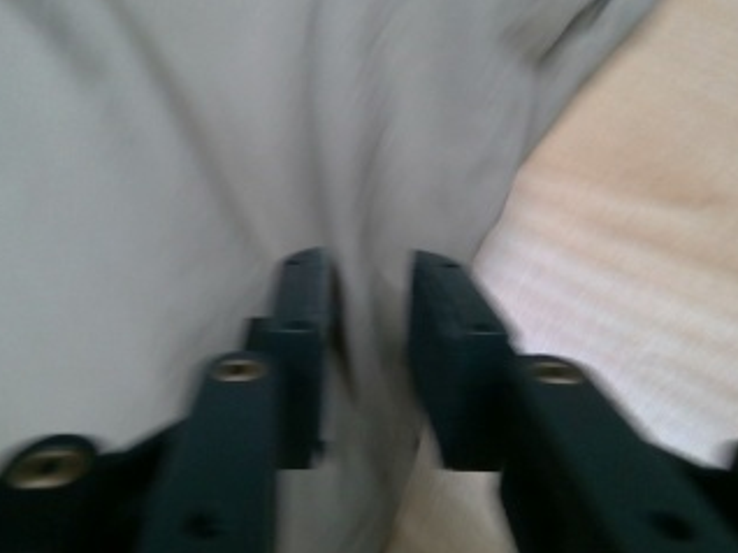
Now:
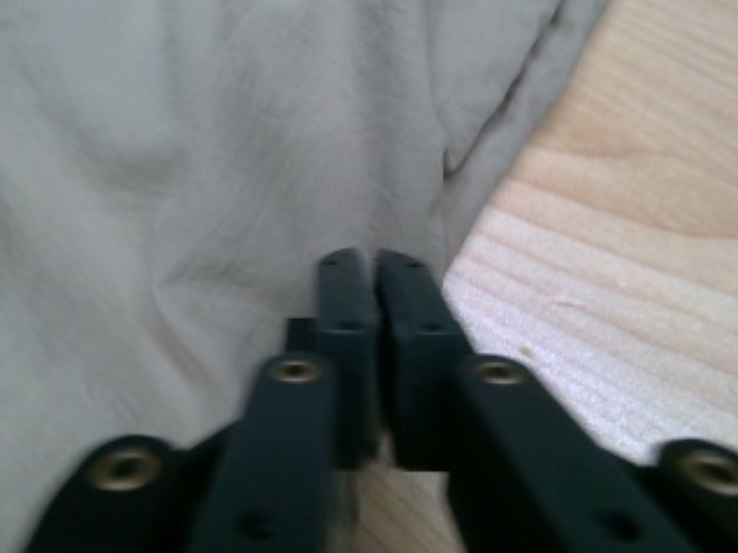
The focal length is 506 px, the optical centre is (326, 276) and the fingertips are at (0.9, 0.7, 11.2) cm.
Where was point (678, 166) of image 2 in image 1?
out of view
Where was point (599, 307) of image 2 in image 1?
[689, 360]
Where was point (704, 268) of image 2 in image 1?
out of view
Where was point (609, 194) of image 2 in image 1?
[695, 241]
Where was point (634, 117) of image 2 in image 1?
[717, 162]
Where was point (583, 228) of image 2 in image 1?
[669, 276]
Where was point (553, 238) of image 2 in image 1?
[636, 285]
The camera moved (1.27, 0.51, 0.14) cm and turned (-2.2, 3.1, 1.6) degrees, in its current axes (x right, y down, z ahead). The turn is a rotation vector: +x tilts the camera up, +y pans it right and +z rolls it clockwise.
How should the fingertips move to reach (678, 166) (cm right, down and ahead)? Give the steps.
Match in image 1: out of view, so can't triangulate
Depth by eye ≈ 13.4 cm
Right of the camera = (x − centre x) × depth / focal length = (678 − 326) × 13.4 / 506 = 9.3 cm
Down from the camera = (y − centre y) × depth / focal length = (166 − 276) × 13.4 / 506 = -2.9 cm
Offset = (right, down, depth) − fingertips = (9.3, -2.9, 13.4) − (0.9, 0.7, 11.2) = (8.4, -3.6, 2.2) cm
Between the fingers? no
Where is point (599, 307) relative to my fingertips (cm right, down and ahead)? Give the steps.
Match in image 1: (689, 360)
Lens distortion: small
Corrected for the turn = (689, 360) rotated by (2.2, -3.1, -1.6) degrees = (649, 328)
Disparity in x = 649 − 599 = 50 px
Pixels from centre = 649 − 326 = 323 px
Depth = (focal length × move right − pixels from centre × move ahead) / disparity = (506 × 1.27 − 323 × 0.14) / 50 = (642.62 − 45.22) / 50 = 597.4 / 50 = 11.9 cm
Right of the camera = (x − centre x) × depth / focal length = (599 − 326) × 11.9 / 506 = 6.4 cm
Down from the camera = (y − centre y) × depth / focal length = (307 − 276) × 11.9 / 506 = 0.7 cm
Offset = (right, down, depth) − fingertips = (6.4, 0.7, 11.9) − (0.9, 0.7, 11.2) = (5.5, 0.0, 0.7) cm
Between the fingers? no
